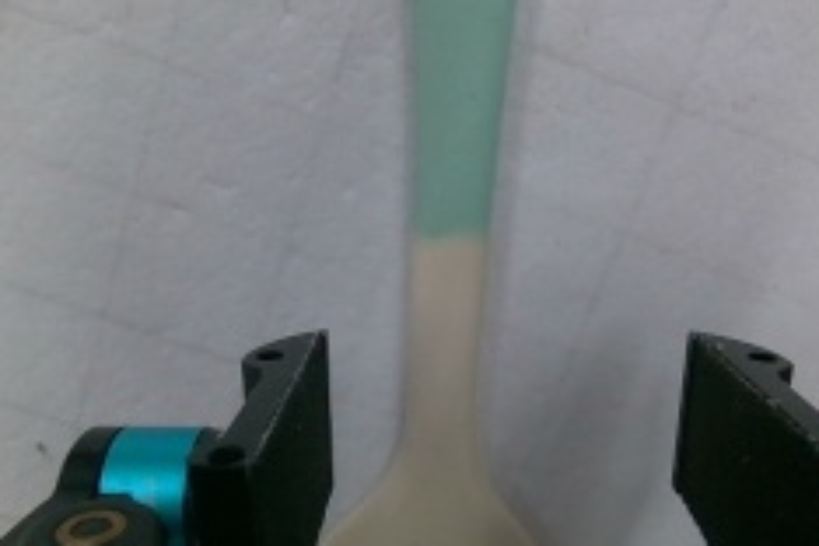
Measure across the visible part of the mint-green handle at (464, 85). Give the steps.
Physical size ≈ 1.2 cm
Endpoints: (414, 85), (502, 85)
Apparent size = 502 - 414 = 88 px
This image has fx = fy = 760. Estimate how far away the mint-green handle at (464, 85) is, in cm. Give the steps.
Depth = focal length · physical size / apparent size = 760 · 1.2 / 88 = 10.4 cm
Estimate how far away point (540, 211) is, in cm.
11.4
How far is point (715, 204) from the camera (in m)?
0.11
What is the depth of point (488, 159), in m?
0.11
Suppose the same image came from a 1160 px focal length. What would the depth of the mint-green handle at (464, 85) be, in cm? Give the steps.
Depth = focal length · physical size / apparent size = 1160 · 1.2 / 88 = 15.8 cm
